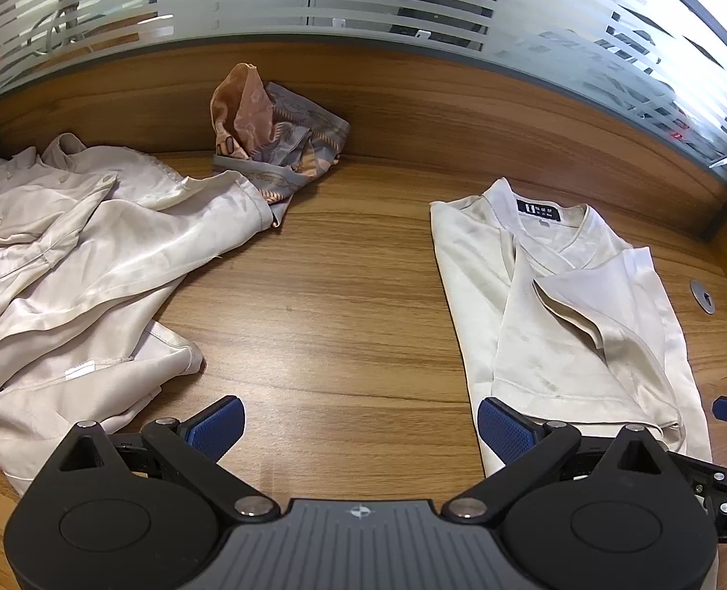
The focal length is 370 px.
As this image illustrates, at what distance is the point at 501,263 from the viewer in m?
0.298

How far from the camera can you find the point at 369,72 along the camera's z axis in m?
0.312

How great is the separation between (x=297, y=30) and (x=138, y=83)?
179 mm

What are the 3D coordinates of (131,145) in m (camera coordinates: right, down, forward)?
(-0.275, -0.182, 0.346)

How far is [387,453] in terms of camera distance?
20.5 cm

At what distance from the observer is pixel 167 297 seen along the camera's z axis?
0.249 m

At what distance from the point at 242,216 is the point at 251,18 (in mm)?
201

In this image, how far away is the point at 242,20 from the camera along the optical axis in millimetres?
263

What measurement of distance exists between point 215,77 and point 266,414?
1.056 feet

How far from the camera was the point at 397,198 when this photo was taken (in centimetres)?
34.8

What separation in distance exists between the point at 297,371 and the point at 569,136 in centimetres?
39.6

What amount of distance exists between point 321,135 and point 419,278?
0.589ft

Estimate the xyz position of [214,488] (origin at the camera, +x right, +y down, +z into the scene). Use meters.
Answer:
(-0.031, 0.039, 0.063)

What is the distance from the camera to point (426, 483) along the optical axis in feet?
0.645

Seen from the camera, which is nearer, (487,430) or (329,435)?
(487,430)

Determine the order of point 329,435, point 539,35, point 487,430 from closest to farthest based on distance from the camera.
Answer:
point 487,430
point 329,435
point 539,35

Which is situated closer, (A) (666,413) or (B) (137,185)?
(A) (666,413)

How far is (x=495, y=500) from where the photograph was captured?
6.1 centimetres

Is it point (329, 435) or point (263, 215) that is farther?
point (263, 215)

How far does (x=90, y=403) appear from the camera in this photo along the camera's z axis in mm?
168

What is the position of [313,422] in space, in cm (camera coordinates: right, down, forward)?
(-3.1, 7.7, 21.2)

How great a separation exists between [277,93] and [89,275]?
24.2 centimetres

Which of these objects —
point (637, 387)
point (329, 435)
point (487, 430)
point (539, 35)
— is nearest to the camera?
point (487, 430)
